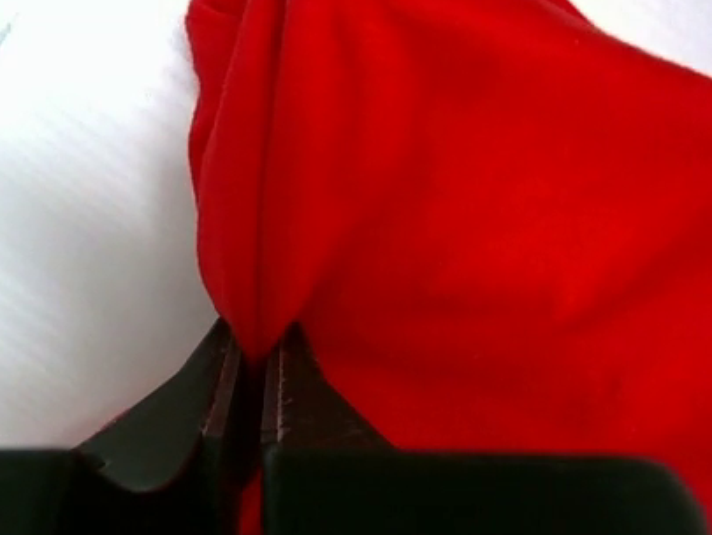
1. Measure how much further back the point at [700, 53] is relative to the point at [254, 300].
About 1.8 inches.
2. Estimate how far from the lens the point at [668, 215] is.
About 6.3 inches.
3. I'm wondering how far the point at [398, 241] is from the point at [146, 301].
About 2.4 inches.
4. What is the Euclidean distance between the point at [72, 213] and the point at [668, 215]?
About 5.3 inches.
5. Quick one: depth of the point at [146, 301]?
About 6.2 inches.
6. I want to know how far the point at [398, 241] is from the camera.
About 5.6 inches.
